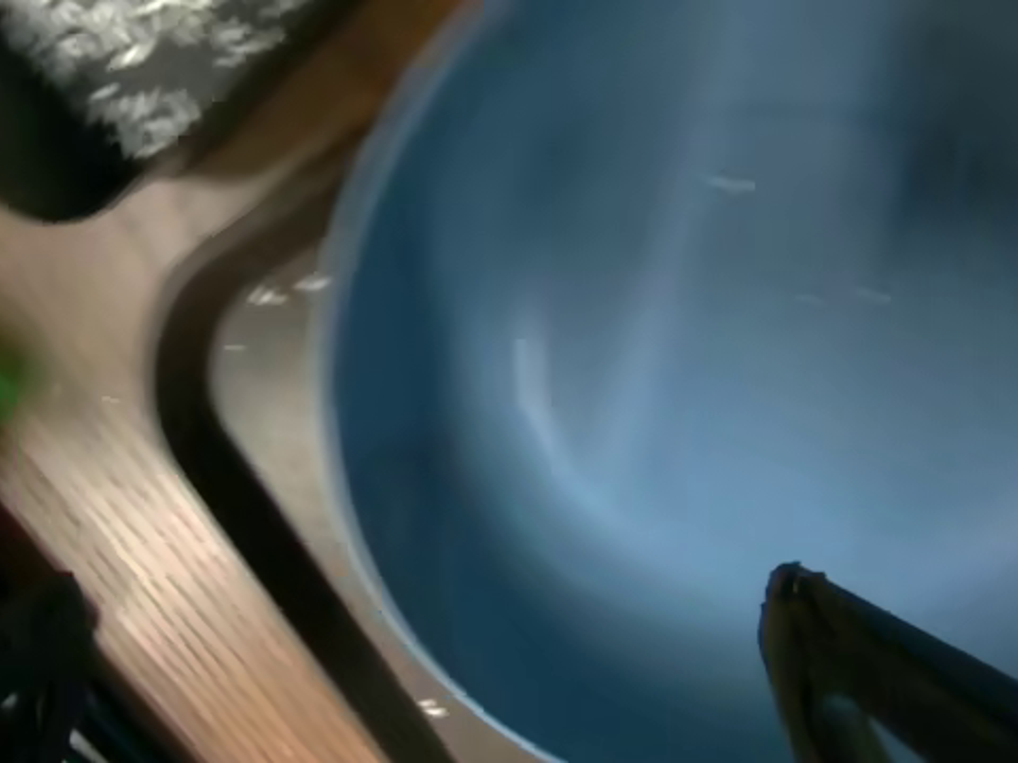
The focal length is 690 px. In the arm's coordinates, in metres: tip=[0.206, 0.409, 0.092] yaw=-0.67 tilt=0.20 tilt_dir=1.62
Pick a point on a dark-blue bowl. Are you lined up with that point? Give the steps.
Dark-blue bowl: pixel (709, 331)
Where the gripper would land: (455, 418)
Offset right in the picture ≈ 0.062 m
Offset up in the picture ≈ 0.025 m
Picture right, in the arm's axes = (cos(yaw), sin(yaw)) = (cos(-0.67), sin(-0.67)) = (0.784, -0.621)
Picture up, in the arm's axes = (-sin(yaw), cos(yaw)) = (0.621, 0.784)
Move = offset right × picture right + offset up × picture up = 0.062 × (0.784, -0.621) + 0.025 × (0.621, 0.784) = (0.064, -0.019) m
New position = tip + move = (0.206, 0.409) + (0.064, -0.019) = (0.270, 0.390) m
Length of the move = √(0.064² + (-0.019)²) = 0.067 m
Lined up (within 0.02 m)? 0.067 ≥ 0.02, so no
